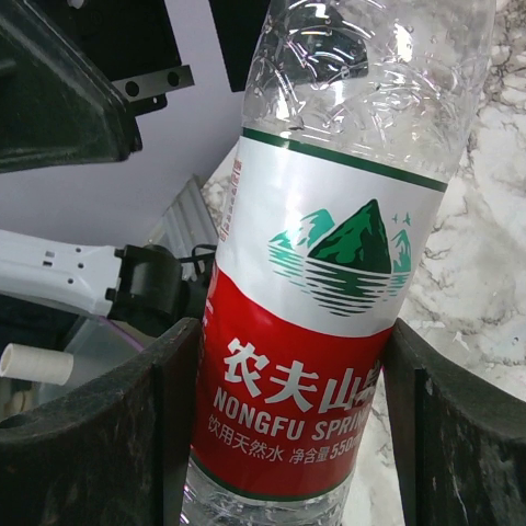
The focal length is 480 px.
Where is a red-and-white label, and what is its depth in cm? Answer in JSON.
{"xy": [324, 229], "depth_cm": 10.5}
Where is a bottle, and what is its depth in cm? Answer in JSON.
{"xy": [366, 76], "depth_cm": 10.0}
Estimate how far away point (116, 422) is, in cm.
7.6
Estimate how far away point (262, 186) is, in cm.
10.9
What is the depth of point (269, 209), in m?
0.109
